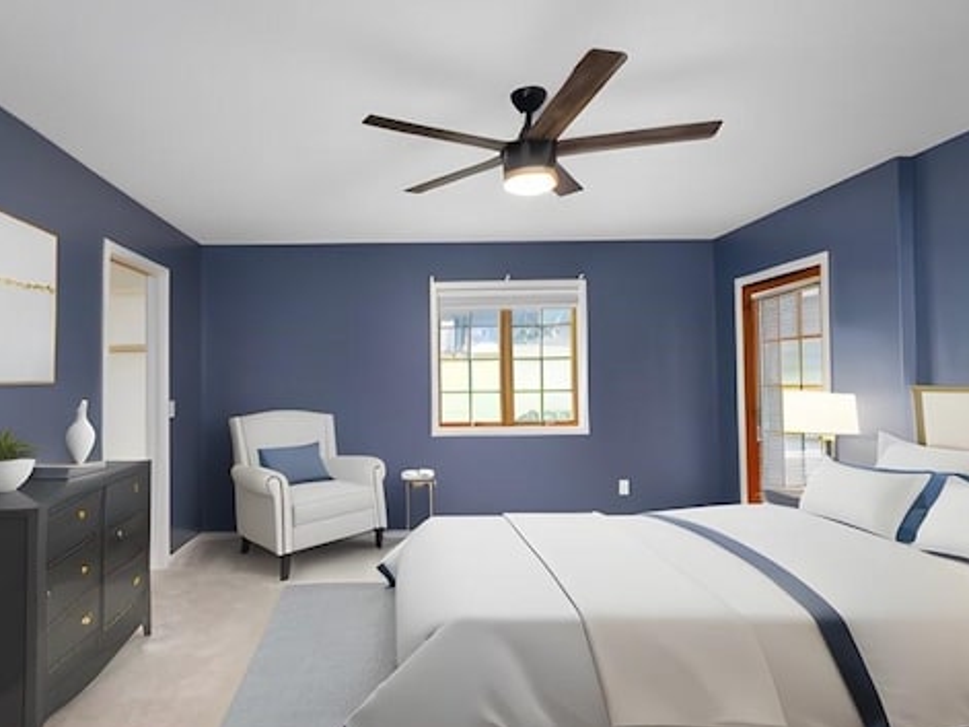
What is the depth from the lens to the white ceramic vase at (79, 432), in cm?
280.5
